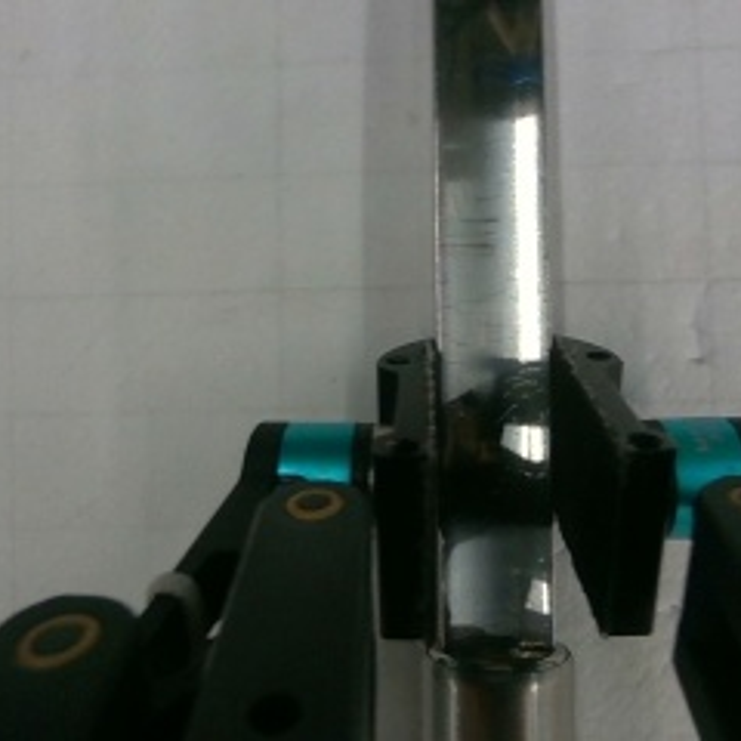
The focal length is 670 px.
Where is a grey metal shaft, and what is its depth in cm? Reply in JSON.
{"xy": [492, 276], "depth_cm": 9.2}
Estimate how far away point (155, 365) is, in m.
0.12
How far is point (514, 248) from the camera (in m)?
0.09
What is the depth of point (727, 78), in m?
0.11
